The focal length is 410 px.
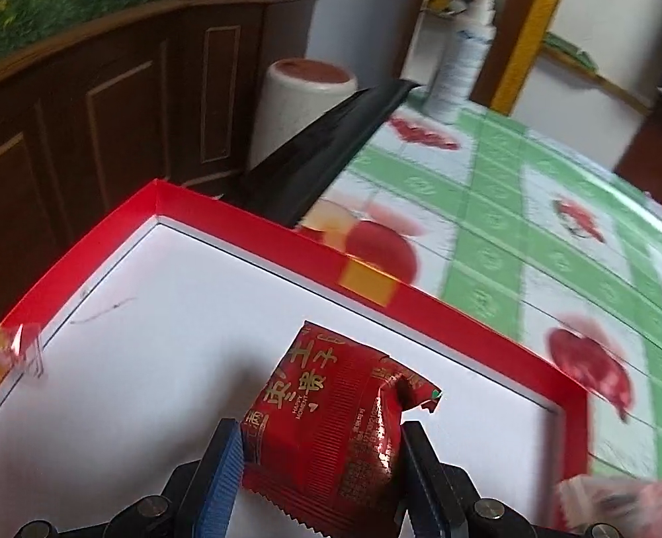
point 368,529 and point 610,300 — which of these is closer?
point 368,529

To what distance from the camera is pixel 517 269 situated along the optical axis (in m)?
0.286

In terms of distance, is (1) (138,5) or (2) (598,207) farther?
(1) (138,5)

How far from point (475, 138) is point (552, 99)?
1121 mm

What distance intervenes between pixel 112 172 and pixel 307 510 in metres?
1.081

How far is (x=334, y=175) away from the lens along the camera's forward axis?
0.305 m

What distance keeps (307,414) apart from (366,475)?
2.4 centimetres

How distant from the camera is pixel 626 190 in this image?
1.443ft

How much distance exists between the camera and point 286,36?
126.4 cm

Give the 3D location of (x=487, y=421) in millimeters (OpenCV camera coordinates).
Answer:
(80, 74, 183)

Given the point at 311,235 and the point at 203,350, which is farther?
the point at 311,235

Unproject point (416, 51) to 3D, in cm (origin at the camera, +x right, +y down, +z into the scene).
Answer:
(29.1, -75.6, 124.2)

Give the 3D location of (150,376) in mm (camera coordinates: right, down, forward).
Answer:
(-77, 44, 157)

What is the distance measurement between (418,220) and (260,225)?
0.451ft

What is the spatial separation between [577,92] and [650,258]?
114.8 centimetres

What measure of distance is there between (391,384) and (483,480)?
3.93 inches

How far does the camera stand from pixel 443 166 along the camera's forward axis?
0.367 metres

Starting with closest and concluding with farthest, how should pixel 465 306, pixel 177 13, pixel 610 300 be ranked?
1. pixel 465 306
2. pixel 610 300
3. pixel 177 13

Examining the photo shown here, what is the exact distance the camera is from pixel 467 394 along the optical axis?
0.627ft

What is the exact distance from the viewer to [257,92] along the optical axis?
1.272 metres

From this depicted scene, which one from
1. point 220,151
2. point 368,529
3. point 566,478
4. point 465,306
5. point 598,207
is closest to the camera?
point 368,529

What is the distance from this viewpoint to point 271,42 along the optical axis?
1186 mm

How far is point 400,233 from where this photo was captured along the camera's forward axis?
278 mm
